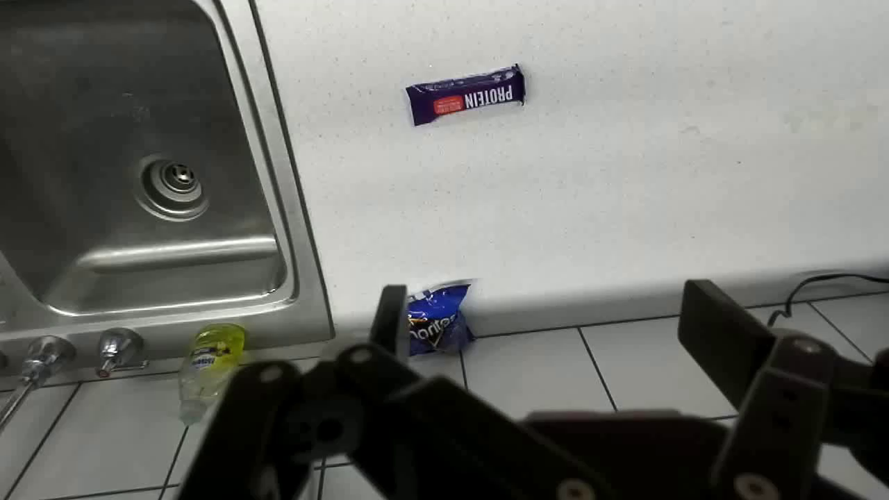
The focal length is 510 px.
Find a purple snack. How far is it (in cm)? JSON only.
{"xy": [465, 95], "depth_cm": 60.2}
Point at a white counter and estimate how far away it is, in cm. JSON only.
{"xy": [625, 153], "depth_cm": 68.4}
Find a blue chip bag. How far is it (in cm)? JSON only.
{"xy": [441, 322], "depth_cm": 76.3}
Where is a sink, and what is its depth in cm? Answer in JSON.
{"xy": [91, 160], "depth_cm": 74.5}
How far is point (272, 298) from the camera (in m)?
0.767
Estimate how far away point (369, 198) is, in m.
0.683
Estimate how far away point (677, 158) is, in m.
0.696
